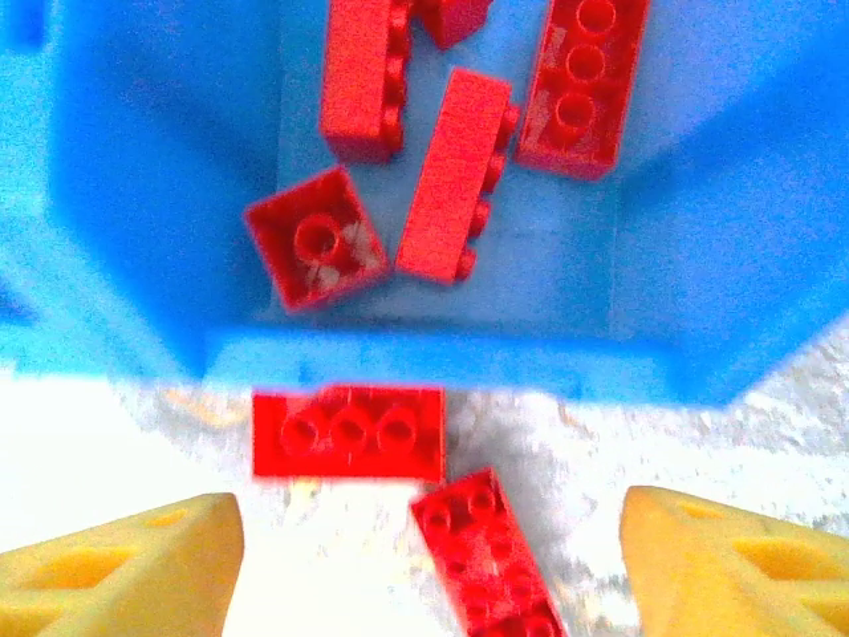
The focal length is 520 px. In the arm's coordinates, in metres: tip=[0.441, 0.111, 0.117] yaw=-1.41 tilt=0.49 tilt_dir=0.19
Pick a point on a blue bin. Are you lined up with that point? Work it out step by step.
Blue bin: at (661, 282)
Going straight down, the gripper lands at: (433, 438)
Gap right in the picture ≈ 0.069 m
Gap up in the picture ≈ 0.049 m
Picture right, in the arm's axes = (cos(yaw), sin(yaw)) = (cos(-1.41), sin(-1.41)) = (0.160, -0.987)
Picture up, in the arm's axes = (-sin(yaw), cos(yaw)) = (0.987, 0.160)
Move = gap right × picture right + gap up × picture up = 0.069 × (0.160, -0.987) + 0.049 × (0.987, 0.160) = (0.059, -0.060) m
New position = tip + move = (0.441, 0.111) + (0.059, -0.060) = (0.500, 0.051) m
Length of the move = √(0.059² + (-0.060)²) = 0.084 m
Lined up (within 0.02 m)? 0.084 ≥ 0.02, so no
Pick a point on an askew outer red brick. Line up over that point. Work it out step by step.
Askew outer red brick: at (475, 125)
Going straight down, the gripper lands at: (433, 438)
Gap right in the picture ≈ 0.014 m
Gap up in the picture ≈ 0.098 m
Picture right, in the arm's axes = (cos(yaw), sin(yaw)) = (cos(-1.41), sin(-1.41)) = (0.160, -0.987)
Picture up, in the arm's axes = (-sin(yaw), cos(yaw)) = (0.987, 0.160)
Move = gap right × picture right + gap up × picture up = 0.014 × (0.160, -0.987) + 0.098 × (0.987, 0.160) = (0.099, 0.002) m
New position = tip + move = (0.441, 0.111) + (0.099, 0.002) = (0.540, 0.113) m
Length of the move = √(0.099² + 0.002²) = 0.099 m
Lined up before the move (within 0.02 m)? 0.099 ≥ 0.02, so no
